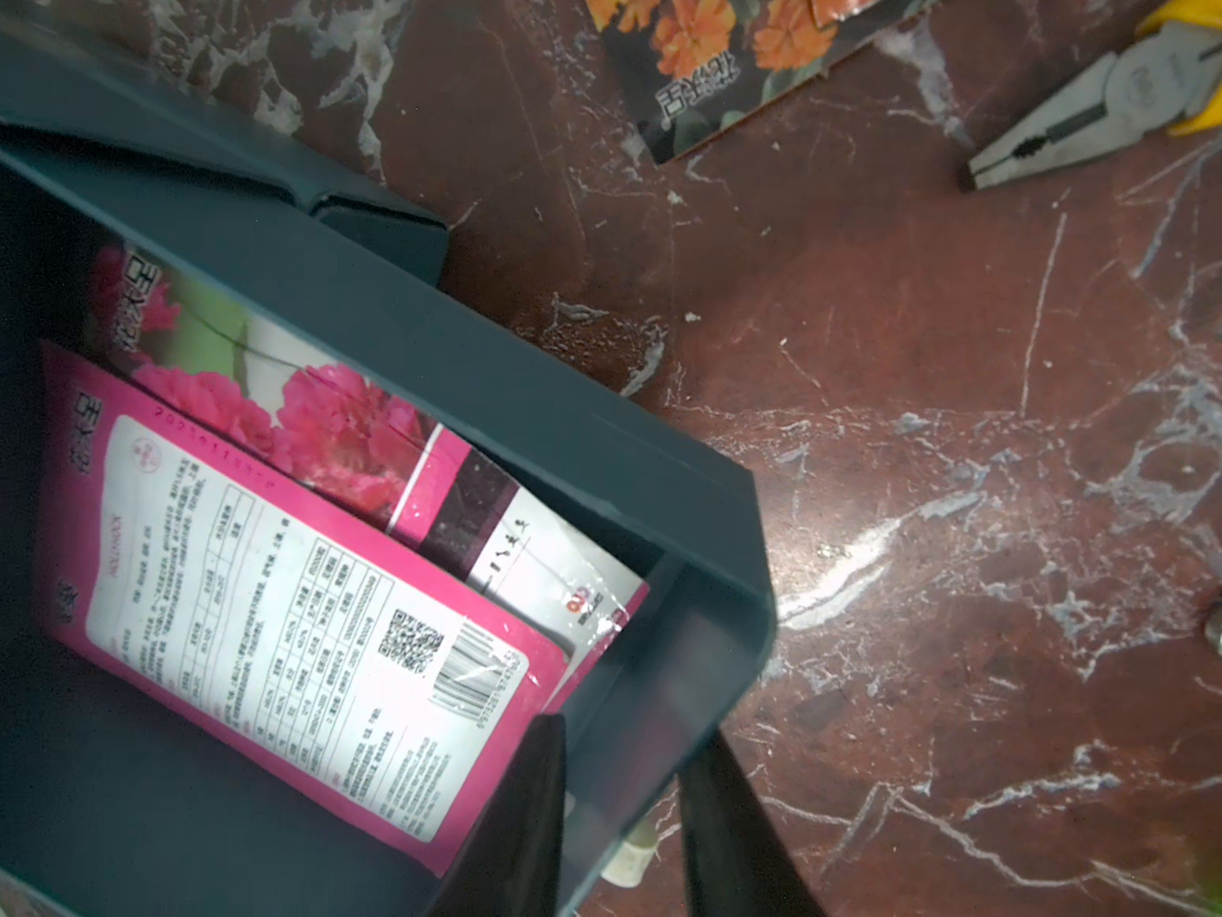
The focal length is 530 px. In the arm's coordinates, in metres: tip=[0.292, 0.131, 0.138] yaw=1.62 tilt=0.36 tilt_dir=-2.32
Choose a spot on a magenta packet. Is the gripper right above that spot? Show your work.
Magenta packet: pixel (214, 584)
Where the gripper would land: (670, 593)
Error right in the picture ≈ -0.141 m
Error up in the picture ≈ -0.008 m
Picture right, in the arm's axes = (cos(yaw), sin(yaw)) = (cos(1.62), sin(1.62)) = (-0.049, 0.999)
Picture up, in the arm's axes = (-sin(yaw), cos(yaw)) = (-0.999, -0.049)
Move = error right × picture right + error up × picture up = -0.141 × (-0.049, 0.999) + (-0.008) × (-0.999, -0.049) = (0.015, -0.140) m
Goal = tip + move = (0.292, 0.131) + (0.015, -0.140) = (0.307, -0.009) m
Distance to move = √(0.015² + (-0.140)²) = 0.141 m
Lined up (within 0.02 m)? 0.141 ≥ 0.02, so no
